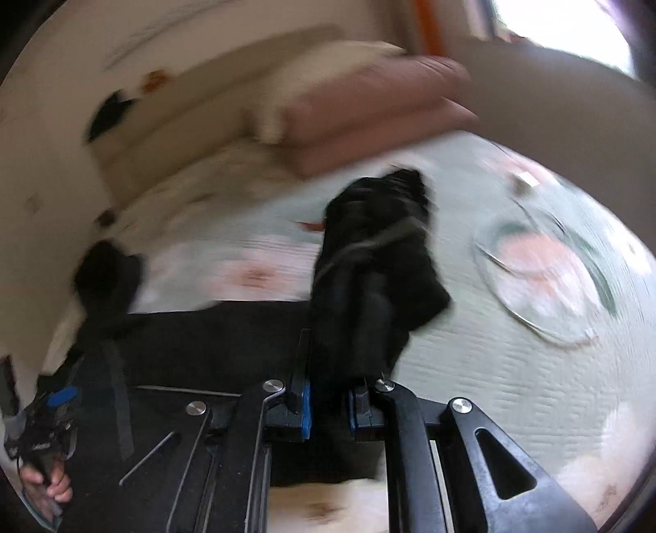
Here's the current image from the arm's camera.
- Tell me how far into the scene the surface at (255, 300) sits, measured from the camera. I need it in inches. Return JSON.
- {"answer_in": 13.7}
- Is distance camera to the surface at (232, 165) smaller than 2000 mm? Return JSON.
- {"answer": true}
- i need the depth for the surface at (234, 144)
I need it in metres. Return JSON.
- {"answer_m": 1.335}
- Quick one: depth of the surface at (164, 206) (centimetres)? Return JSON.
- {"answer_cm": 88.6}
